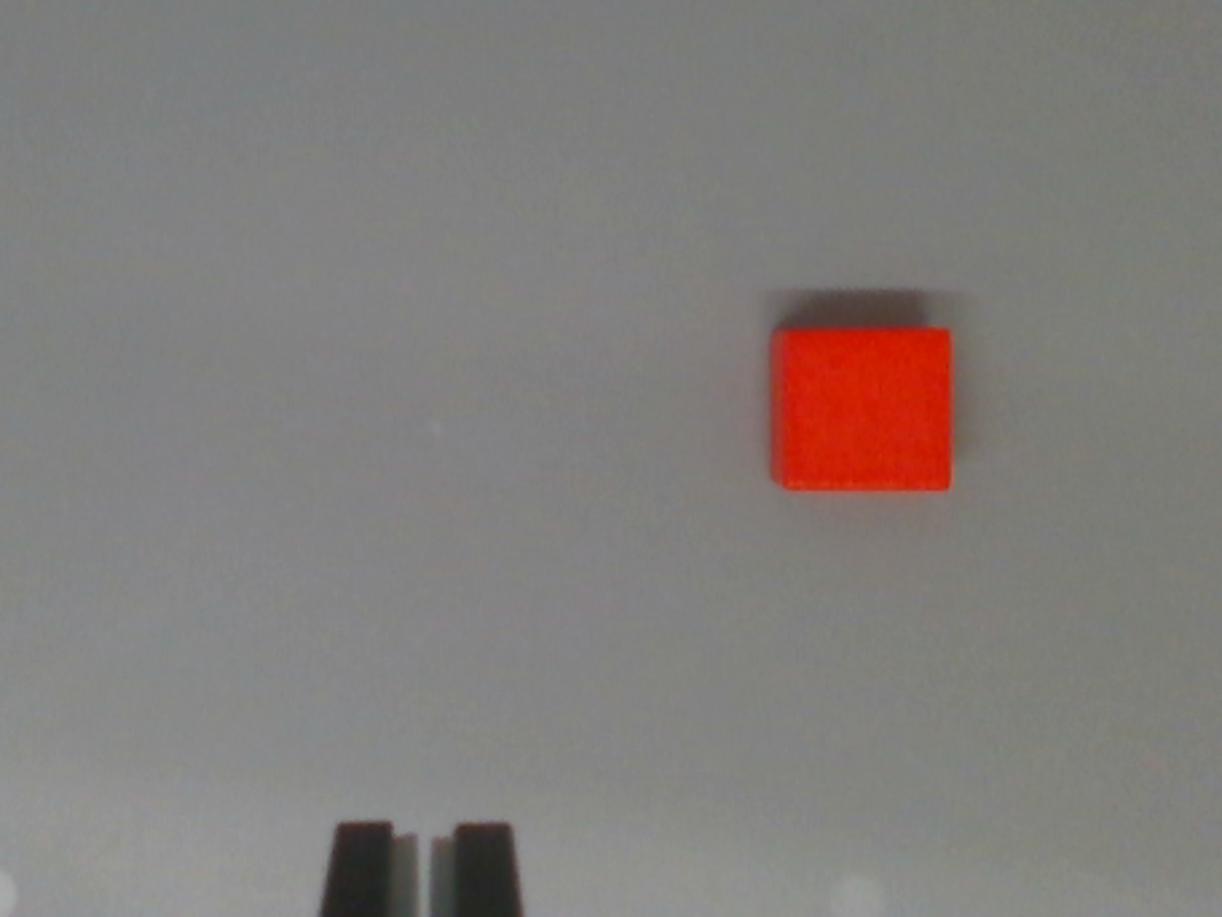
<question>I'd like the distance from the camera to the small red block.</question>
<answer>Around 445 mm.</answer>
<question>the small red block how wide</question>
<answer>Around 47 mm.</answer>
